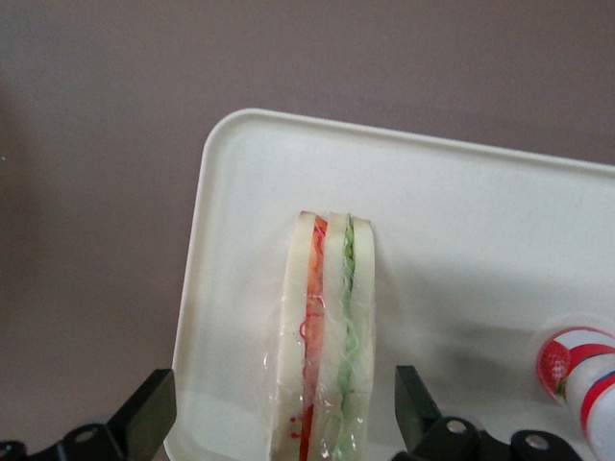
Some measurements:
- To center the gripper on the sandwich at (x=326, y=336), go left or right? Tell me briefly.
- Right, I think.
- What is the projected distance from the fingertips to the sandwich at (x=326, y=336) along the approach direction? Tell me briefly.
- About 0.8 in along the axis.
